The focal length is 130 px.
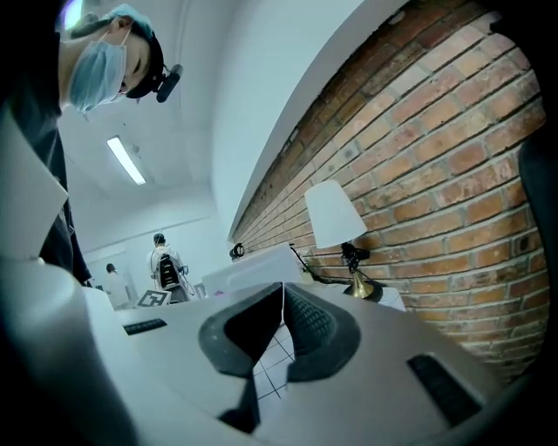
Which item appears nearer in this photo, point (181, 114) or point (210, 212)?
point (181, 114)

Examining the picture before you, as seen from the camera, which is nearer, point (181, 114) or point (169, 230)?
point (181, 114)

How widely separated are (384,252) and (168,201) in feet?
12.621

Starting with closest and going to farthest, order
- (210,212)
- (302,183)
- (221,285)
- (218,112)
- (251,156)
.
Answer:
(221,285) < (302,183) < (251,156) < (218,112) < (210,212)

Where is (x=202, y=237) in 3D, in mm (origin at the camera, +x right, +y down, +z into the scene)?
(-1809, 394, 2763)

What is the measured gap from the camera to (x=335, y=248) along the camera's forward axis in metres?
0.528

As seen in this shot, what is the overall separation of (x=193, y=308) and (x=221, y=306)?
0.017m

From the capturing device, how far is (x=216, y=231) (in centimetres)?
293.1

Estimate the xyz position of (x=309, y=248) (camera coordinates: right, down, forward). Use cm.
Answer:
(14.7, 15.1, 68.1)

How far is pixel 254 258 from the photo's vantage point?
0.390 meters

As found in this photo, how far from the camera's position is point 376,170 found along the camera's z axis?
320 millimetres

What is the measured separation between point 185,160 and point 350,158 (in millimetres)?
2980

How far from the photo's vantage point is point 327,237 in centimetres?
33.7

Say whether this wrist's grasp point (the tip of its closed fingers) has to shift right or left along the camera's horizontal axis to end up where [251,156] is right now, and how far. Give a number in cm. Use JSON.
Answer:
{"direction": "left", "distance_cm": 15.6}

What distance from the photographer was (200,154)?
2.217 meters

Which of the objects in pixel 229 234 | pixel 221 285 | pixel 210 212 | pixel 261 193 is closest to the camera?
pixel 221 285

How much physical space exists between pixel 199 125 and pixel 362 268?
102.44 inches

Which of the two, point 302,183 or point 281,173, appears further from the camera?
point 281,173

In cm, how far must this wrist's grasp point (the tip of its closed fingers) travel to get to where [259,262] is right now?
30.3

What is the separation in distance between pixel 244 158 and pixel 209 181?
2.979m

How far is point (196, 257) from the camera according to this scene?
2.586 m

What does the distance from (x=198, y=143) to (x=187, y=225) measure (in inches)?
71.33

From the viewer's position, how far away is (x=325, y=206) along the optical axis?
343 millimetres

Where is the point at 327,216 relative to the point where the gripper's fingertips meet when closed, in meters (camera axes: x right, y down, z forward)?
(0.129, -0.063, 0.233)

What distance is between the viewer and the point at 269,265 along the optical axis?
405 millimetres

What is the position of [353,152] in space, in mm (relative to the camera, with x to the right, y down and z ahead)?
(229, -217, 361)

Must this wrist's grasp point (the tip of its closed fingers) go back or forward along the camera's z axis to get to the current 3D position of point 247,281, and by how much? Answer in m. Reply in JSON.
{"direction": "forward", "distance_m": 0.255}
